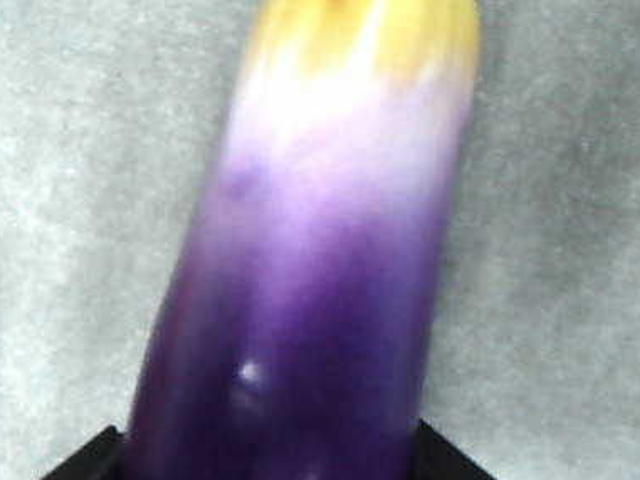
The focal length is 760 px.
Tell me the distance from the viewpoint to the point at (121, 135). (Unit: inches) 5.1
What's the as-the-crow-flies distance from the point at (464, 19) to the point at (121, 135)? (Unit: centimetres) 6.0
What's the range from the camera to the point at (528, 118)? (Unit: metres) 0.122
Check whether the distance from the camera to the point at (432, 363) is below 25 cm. yep
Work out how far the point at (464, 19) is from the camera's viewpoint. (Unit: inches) 4.2
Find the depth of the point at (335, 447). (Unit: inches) 3.6
